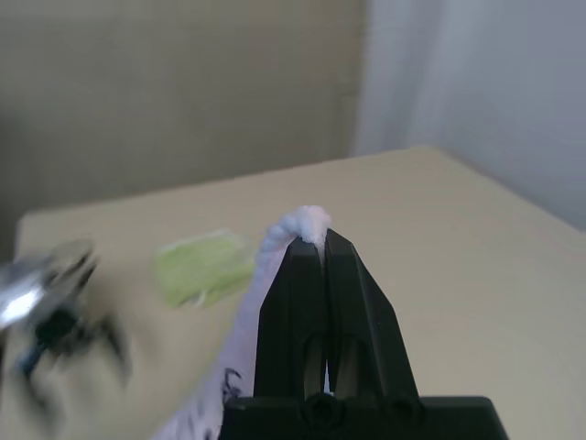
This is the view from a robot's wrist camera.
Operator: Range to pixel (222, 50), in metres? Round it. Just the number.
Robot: 1.2
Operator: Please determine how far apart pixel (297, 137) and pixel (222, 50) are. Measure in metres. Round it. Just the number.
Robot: 0.5
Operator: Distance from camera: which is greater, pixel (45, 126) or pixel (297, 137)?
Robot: pixel (297, 137)
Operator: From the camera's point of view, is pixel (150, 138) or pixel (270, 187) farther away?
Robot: pixel (150, 138)
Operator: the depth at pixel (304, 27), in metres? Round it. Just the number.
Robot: 1.3
